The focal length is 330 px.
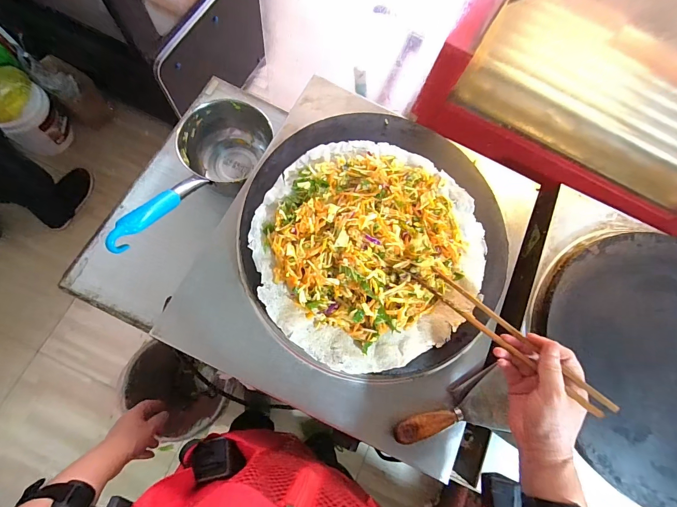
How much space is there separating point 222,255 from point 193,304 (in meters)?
0.078

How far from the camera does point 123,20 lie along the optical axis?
81.1 centimetres

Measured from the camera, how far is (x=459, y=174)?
0.516 meters

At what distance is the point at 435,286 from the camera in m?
0.450

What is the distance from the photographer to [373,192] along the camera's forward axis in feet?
1.542

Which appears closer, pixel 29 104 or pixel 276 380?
pixel 276 380

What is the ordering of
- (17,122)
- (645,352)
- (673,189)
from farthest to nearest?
(17,122)
(673,189)
(645,352)

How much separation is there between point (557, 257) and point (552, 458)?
0.300 meters

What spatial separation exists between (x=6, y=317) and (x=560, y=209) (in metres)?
1.602

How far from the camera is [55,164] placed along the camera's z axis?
1.282 m

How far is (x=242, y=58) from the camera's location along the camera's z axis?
3.836ft

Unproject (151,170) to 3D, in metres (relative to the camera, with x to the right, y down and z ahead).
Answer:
(-0.353, -0.158, 0.609)

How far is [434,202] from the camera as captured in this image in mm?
481

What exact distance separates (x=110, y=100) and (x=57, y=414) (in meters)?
1.211

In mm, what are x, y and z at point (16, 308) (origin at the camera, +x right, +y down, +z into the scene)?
(-1087, 185, 1096)

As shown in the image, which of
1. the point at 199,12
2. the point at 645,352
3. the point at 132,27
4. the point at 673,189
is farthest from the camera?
the point at 199,12

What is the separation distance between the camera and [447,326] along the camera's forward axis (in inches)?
17.82

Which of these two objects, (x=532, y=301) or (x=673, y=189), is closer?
(x=532, y=301)

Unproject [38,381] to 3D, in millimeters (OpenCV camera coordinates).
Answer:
(-1003, 427, 1088)

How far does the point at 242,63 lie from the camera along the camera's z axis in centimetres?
118.0

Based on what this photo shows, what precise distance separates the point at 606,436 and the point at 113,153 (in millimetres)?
1819

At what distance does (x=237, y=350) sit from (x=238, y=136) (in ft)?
1.323

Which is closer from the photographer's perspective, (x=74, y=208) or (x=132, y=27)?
(x=132, y=27)
